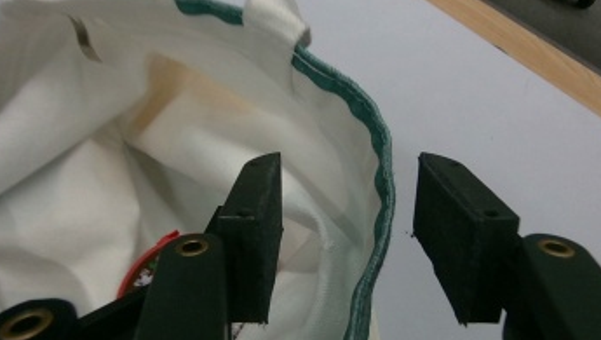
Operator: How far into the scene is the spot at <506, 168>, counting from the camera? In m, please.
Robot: 0.310 metres
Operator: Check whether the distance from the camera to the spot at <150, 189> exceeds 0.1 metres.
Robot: yep
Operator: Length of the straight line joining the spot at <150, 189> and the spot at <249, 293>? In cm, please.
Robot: 19.0 centimetres
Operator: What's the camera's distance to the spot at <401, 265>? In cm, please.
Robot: 26.0 centimetres
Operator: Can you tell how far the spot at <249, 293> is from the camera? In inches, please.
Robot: 3.0 inches
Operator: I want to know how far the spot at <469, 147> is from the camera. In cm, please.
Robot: 31.8 centimetres
